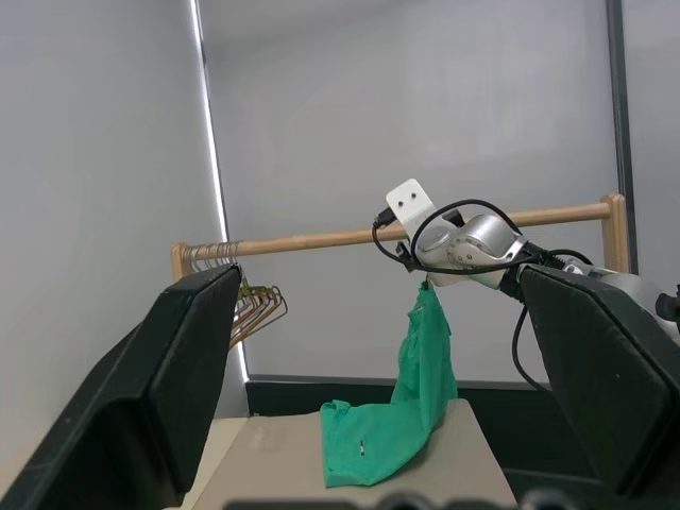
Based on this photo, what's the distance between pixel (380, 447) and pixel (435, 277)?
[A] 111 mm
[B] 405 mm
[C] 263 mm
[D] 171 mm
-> [C]
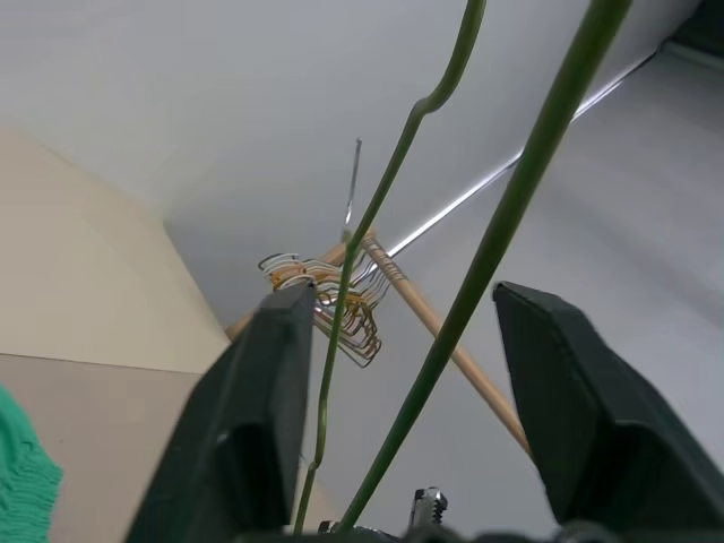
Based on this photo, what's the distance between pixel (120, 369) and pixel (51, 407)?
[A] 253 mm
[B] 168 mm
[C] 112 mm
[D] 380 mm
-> [C]
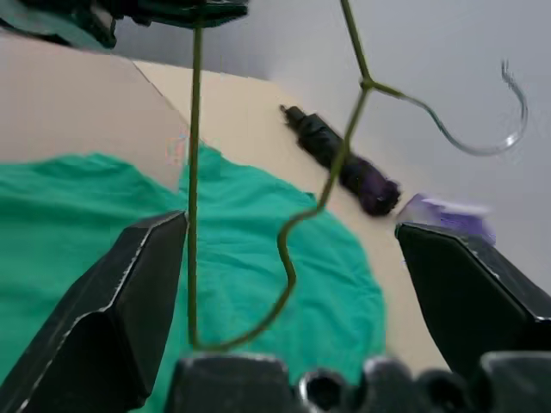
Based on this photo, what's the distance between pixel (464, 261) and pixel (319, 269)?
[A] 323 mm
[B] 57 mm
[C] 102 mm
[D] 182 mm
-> [A]
